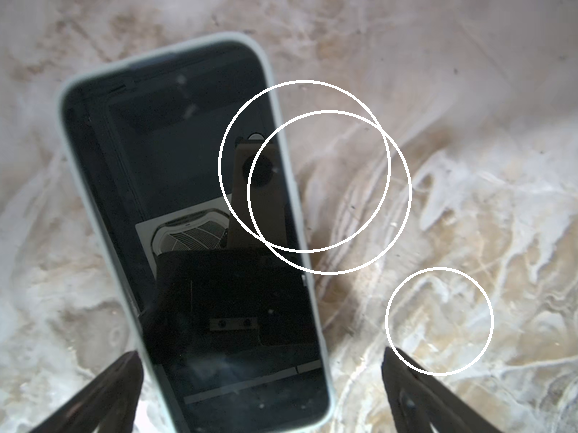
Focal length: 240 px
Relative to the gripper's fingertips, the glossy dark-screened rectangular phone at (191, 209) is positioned 3 centimetres to the left, 5 centimetres up and 3 centimetres forward.
